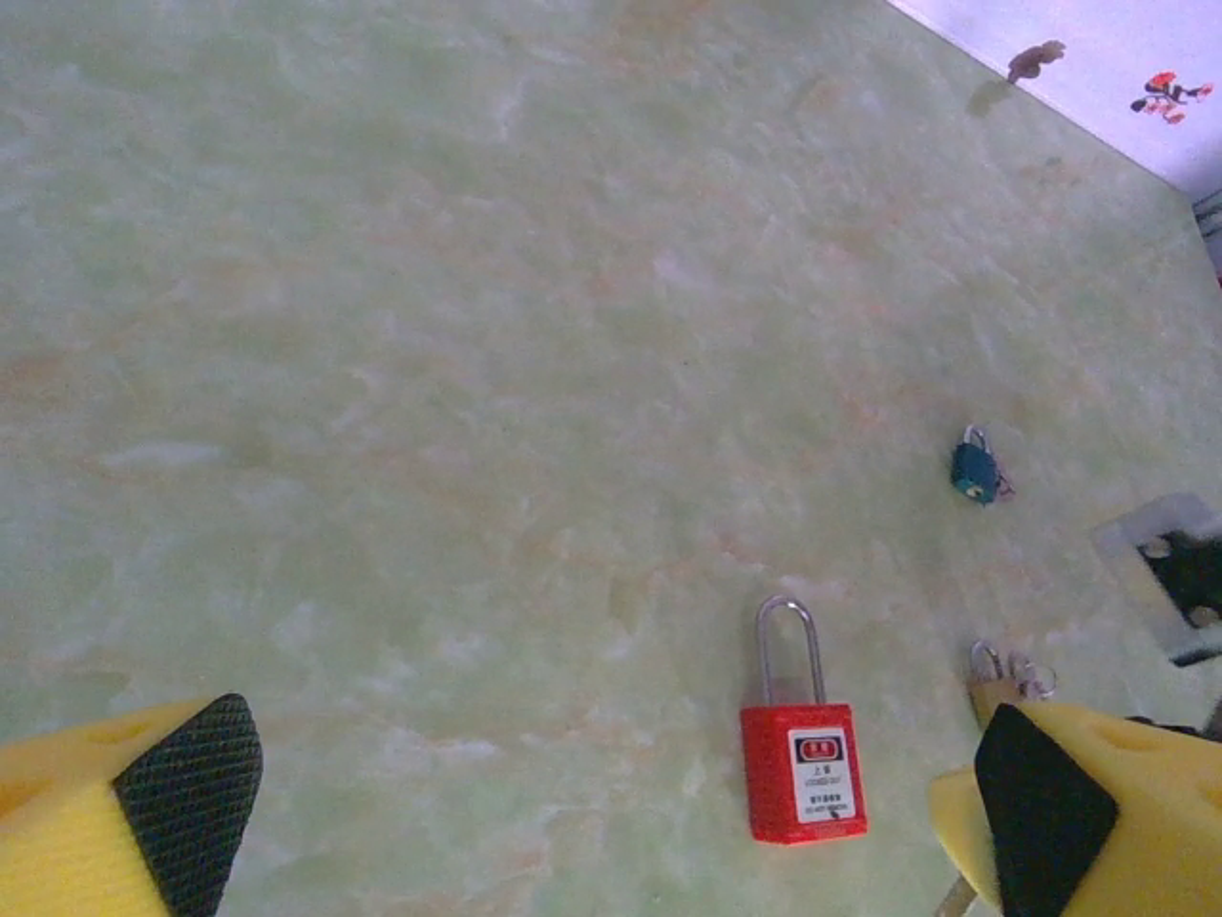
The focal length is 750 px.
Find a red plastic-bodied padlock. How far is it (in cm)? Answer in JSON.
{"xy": [799, 746], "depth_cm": 26.4}
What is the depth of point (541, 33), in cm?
35.2
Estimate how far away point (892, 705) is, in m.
0.319
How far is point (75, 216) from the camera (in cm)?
22.3
